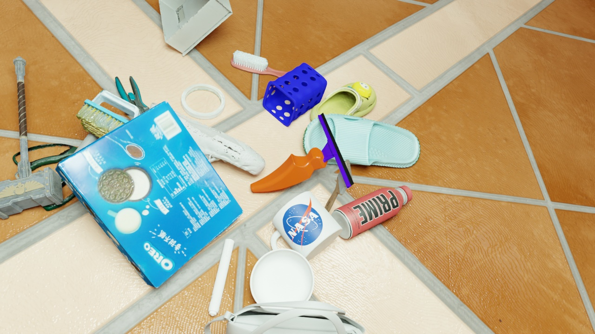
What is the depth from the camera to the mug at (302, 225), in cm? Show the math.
Opposite edges: (272, 249), (322, 205)
Physical span across the view ≈ 11.9 cm
Apparent span = sqrt((322 - 272)^2 + (249 - 205)^2) = 67 px
Focal length ≈ 430 px
Depth = focal length * physical span / apparent span = 430 * 11.9 / 67 = 76.4 cm
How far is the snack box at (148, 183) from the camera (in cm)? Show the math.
Opposite edges: (106, 133), (199, 251)
Physical span across the view ≈ 24.5 cm
Apparent span = sqrt((199 - 106)^2 + (251 - 133)^2) = 150 px
Depth = focal length * physical span / apparent span = 430 * 24.5 / 150 = 70.2 cm
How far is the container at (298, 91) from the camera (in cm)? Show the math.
Opposite edges: (267, 111), (318, 72)
Physical span across the view ≈ 14.2 cm
Apparent span = sqrt((318 - 267)^2 + (111 - 72)^2) = 64 px
Depth = focal length * physical span / apparent span = 430 * 14.2 / 64 = 95.4 cm
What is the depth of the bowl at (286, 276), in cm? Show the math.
Opposite edges: (249, 278), (314, 278)
Physical span across the view ≈ 10.6 cm
Apparent span = 314 - 249 = 65 px
Depth = focal length * physical span / apparent span = 430 * 10.6 / 65 = 70.1 cm
